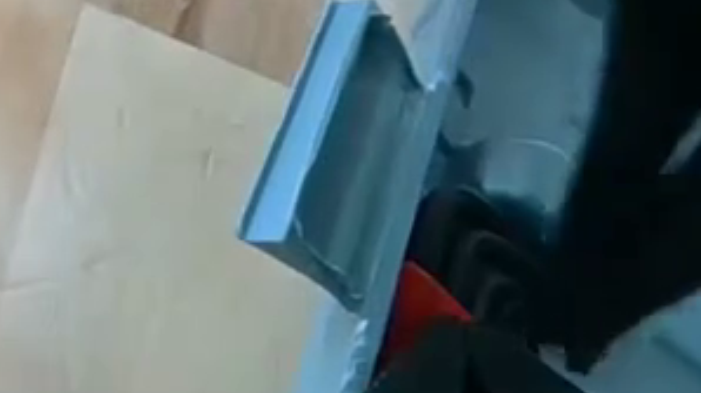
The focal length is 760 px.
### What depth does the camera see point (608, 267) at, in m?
Its depth is about 0.116 m.

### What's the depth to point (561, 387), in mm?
Around 81 mm.

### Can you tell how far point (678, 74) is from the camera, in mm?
102 mm from the camera.

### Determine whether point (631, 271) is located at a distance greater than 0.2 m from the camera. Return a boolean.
False

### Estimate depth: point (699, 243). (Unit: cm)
10.7 cm.

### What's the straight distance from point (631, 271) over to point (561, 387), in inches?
I get 1.6 in.

